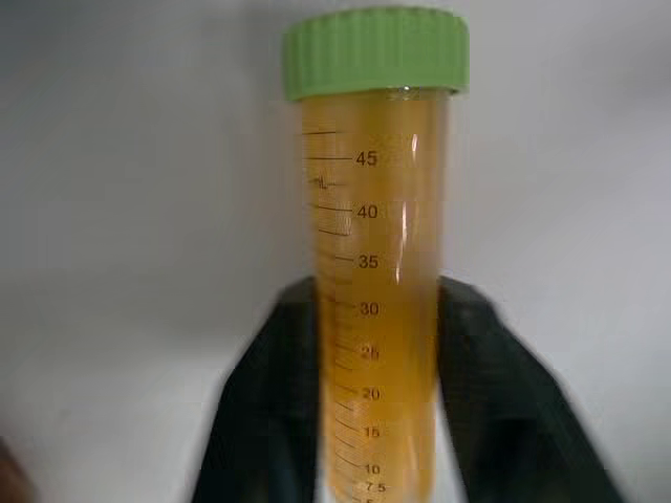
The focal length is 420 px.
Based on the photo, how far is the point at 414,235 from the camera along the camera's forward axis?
0.08 m

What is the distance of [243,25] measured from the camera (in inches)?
3.40

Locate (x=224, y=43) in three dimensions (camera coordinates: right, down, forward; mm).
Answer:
(-23, -45, 87)

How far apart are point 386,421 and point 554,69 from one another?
85 mm

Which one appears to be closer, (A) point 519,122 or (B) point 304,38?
(B) point 304,38

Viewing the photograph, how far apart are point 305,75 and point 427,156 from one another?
0.03m

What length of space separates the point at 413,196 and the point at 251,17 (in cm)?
5.1

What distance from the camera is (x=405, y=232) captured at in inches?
3.06

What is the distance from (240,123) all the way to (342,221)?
34 mm

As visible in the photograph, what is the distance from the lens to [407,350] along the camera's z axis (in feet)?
0.28

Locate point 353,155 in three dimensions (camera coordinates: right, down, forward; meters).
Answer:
(0.003, -0.017, 0.073)

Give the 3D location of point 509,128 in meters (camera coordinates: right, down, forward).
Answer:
(0.039, -0.028, 0.092)

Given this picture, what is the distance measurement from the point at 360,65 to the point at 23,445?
129 mm

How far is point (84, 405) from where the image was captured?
0.11 metres

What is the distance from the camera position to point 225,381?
6.8cm

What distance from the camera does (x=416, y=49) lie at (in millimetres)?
67

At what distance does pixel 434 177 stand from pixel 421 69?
2.0 centimetres

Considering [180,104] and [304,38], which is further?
[180,104]

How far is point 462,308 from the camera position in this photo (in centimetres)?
8.1

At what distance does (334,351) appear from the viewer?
3.45 inches
